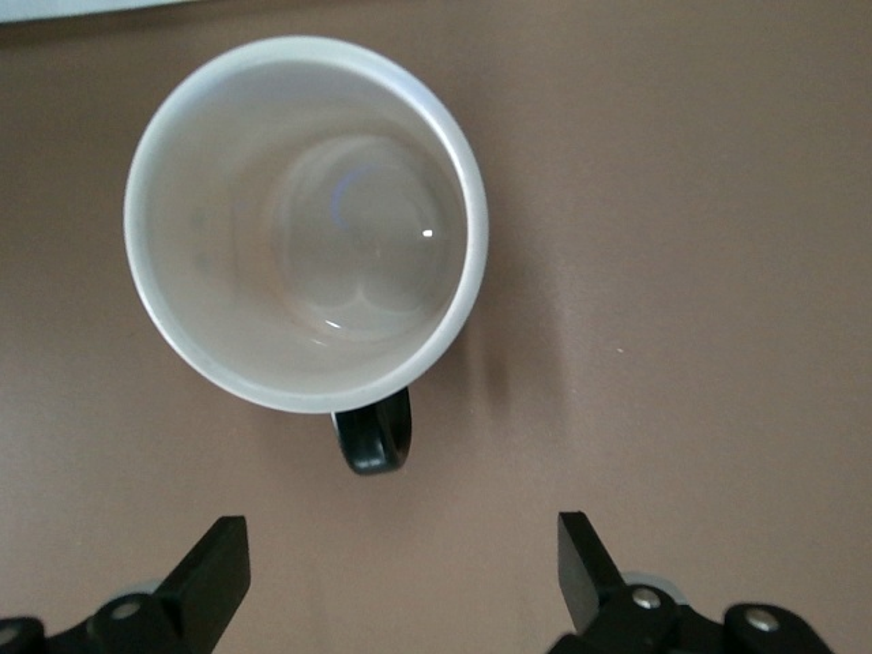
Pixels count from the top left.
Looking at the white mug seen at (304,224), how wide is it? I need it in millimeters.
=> The breadth of the white mug seen at (304,224) is about 96 mm.
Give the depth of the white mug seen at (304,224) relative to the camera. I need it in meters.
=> The white mug seen at (304,224) lies at roughly 0.221 m from the camera.
